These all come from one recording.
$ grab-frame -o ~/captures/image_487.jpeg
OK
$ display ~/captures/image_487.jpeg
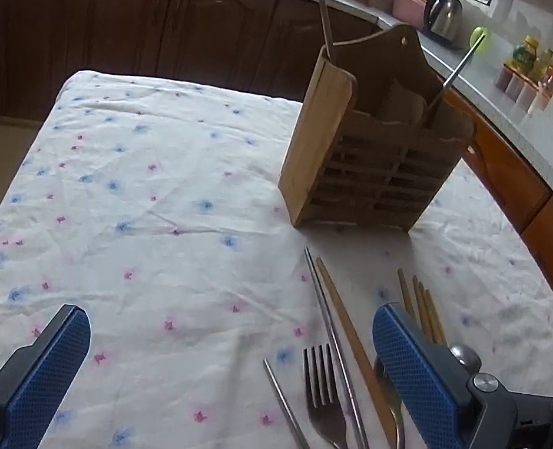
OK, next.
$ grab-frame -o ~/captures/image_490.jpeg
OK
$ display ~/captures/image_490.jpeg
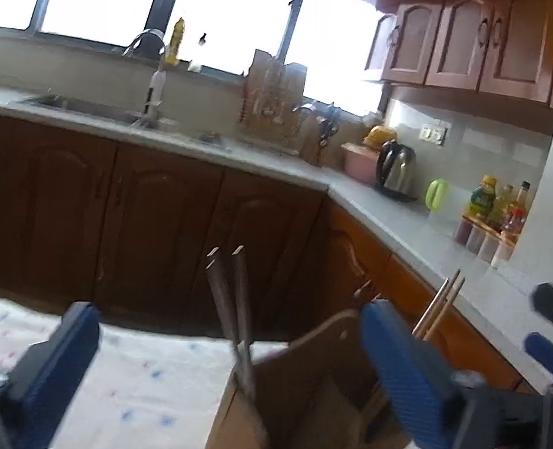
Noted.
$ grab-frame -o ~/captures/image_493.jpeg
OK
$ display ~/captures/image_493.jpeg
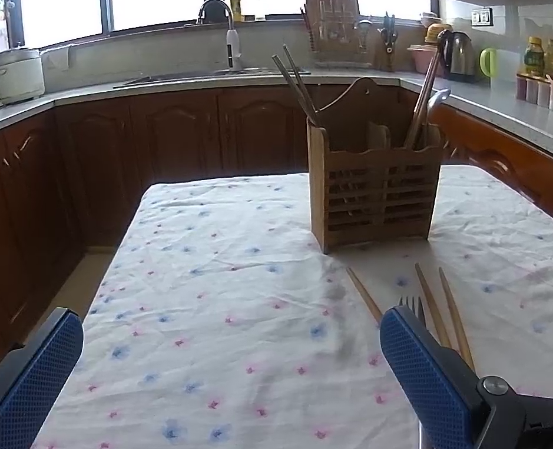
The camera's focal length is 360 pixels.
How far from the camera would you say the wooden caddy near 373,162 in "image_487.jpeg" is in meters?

0.326

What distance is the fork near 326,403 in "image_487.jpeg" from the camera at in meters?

0.236

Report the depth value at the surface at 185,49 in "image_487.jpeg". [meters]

1.161

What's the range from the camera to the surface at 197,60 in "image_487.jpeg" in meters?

1.193

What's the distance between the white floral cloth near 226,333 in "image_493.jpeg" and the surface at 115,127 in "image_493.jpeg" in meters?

1.257

